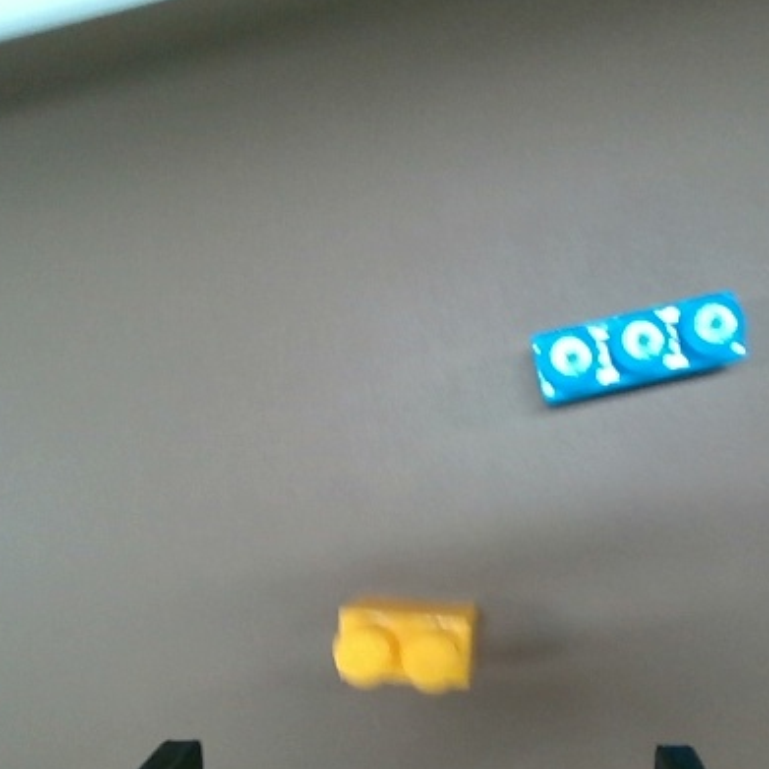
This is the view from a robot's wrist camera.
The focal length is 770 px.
> To place the yellow block at 392,640 at the blue three-stud brick at 685,337, would a person move it down or up in the picture?
up
> In the photo, is the yellow block at 392,640 right or left of the blue three-stud brick at 685,337?
left
> Advancing 0.44 meters: do the gripper fingertips stop short of the yellow block at 392,640?
No
> moving the gripper 0.1 meters forward: do the fingertips end up past the blue three-stud brick at 685,337?
No
